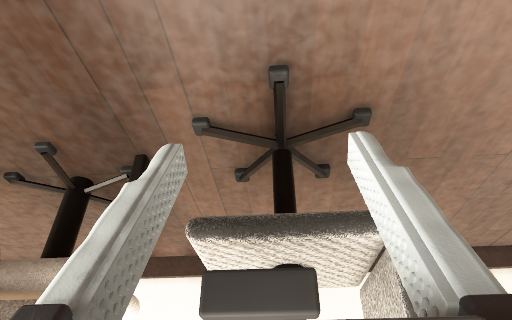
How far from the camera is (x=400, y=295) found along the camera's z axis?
686 millimetres

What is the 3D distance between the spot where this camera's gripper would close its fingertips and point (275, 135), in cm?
102.3

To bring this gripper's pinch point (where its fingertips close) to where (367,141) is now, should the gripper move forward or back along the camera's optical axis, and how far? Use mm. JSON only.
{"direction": "back", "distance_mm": 20}

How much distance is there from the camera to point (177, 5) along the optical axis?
812mm

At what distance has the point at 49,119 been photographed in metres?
1.14

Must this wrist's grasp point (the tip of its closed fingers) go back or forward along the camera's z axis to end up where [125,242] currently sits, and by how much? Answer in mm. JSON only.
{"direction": "back", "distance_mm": 67}

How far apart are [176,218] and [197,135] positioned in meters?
0.75

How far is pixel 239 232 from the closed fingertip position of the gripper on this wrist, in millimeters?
610

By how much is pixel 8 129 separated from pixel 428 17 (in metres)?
1.36

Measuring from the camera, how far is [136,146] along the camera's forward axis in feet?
4.14

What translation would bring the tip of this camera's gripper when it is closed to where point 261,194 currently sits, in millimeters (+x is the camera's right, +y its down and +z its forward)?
(21, 163, 1390)

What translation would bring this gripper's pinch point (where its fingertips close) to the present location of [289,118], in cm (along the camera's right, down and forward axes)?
(10.9, -13.7, 97.1)

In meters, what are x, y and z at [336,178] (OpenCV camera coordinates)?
(0.347, 0.080, 1.448)

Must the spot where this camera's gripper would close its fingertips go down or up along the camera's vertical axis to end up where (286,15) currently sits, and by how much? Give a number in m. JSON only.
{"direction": "up", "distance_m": 0.355}

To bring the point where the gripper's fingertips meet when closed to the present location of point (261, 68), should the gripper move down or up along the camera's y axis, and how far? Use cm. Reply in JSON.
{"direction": "up", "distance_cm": 26.0}

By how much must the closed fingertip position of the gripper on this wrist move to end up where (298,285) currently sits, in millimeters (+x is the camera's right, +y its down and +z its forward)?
(77, 244, 477)

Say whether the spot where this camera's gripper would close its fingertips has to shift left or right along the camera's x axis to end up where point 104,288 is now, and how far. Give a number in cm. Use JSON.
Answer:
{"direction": "left", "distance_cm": 4.4}

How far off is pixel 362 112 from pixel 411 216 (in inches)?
40.77

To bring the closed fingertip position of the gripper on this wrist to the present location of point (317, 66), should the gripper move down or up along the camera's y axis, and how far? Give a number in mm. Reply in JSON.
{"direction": "up", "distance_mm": 264}

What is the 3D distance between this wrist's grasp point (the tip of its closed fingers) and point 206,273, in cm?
56.4
